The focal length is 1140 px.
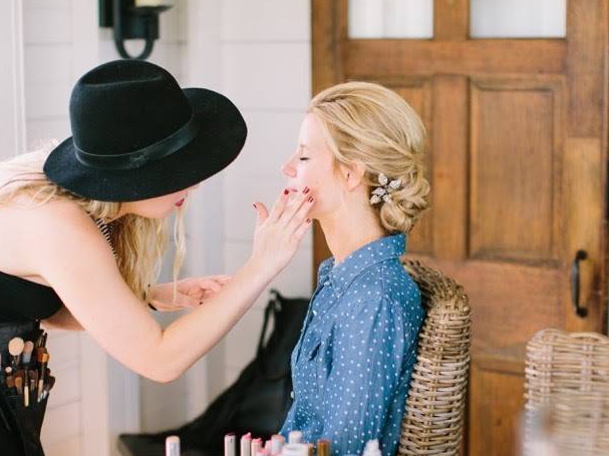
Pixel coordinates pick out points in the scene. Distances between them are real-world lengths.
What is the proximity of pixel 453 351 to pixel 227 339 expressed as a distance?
5.80 ft

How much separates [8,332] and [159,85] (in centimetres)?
53

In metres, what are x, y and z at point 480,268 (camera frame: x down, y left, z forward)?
(0.11, -0.49, 3.16)

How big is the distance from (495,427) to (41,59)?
5.24ft

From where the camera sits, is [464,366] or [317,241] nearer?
[464,366]

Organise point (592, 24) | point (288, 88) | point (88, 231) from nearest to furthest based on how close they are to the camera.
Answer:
point (88, 231) < point (592, 24) < point (288, 88)

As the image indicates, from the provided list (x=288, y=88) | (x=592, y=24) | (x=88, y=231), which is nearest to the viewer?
(x=88, y=231)

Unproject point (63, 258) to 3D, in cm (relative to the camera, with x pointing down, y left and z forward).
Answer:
(5, 39, 186)

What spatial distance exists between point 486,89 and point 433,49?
0.19 metres

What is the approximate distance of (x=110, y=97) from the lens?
6.10 ft

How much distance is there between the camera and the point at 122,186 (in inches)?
74.2

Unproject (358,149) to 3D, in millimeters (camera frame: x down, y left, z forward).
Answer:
(-140, -97, 2031)

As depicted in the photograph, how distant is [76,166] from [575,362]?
0.87 meters

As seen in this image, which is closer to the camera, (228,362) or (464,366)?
(464,366)

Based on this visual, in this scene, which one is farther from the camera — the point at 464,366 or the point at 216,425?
the point at 216,425

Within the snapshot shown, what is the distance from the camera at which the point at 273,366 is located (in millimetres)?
3212

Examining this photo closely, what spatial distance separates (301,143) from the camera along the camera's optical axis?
6.86 feet

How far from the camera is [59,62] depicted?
3027mm

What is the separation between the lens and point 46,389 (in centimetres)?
215

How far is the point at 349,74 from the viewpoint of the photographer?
3317 millimetres

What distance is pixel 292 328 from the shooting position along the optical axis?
3243 mm

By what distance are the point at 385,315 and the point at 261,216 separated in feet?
0.90

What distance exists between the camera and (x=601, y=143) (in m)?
2.92
